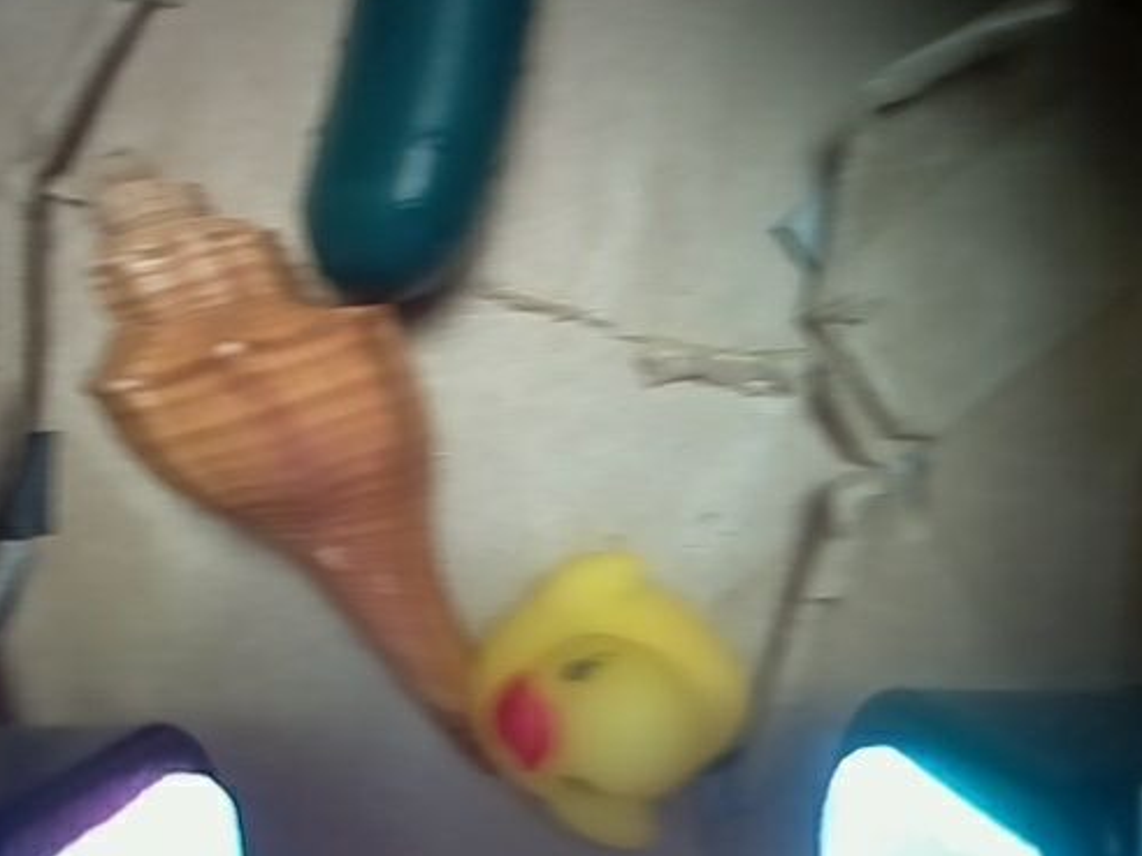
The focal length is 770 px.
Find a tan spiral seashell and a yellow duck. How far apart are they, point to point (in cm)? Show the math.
Tan spiral seashell: pixel (265, 423), depth ≈ 7.8 cm
Yellow duck: pixel (609, 694), depth ≈ 8.5 cm
Difference across the image ≈ 4.6 cm
Depth difference = 8.5 − 7.8 = 0.7 cm
Straight-line distance = √(difference across the image² + depth difference²) = √(4.6² + 0.7²) = 4.7 cm
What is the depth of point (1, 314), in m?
0.096
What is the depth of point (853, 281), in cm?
10.5
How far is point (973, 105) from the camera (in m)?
0.105
